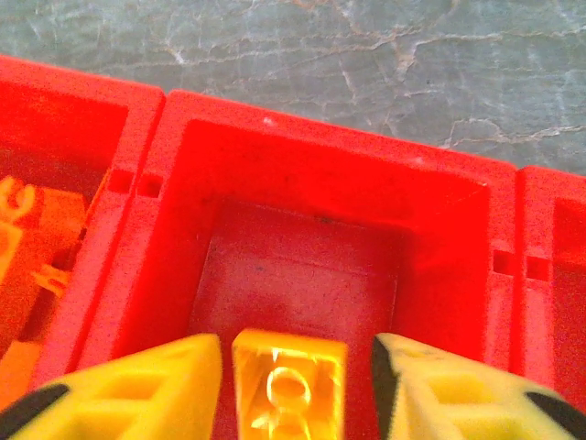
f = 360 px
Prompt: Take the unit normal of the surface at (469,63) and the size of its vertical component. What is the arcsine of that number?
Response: Roughly 90 deg

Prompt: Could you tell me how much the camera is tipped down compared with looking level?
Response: Roughly 75 deg

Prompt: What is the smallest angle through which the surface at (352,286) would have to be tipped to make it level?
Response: Roughly 1 deg

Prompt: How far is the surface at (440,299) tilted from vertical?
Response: Roughly 1 deg

